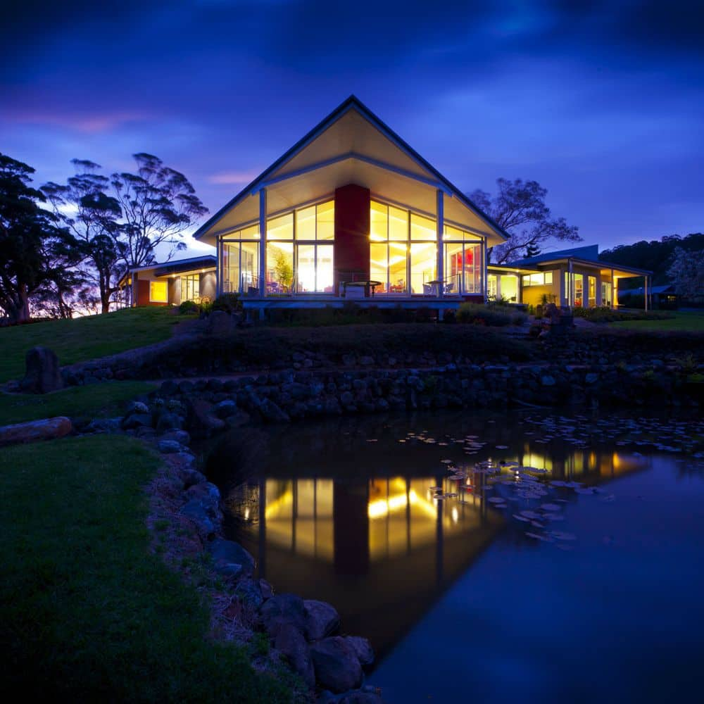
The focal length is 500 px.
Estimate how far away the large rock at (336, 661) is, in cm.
275.0
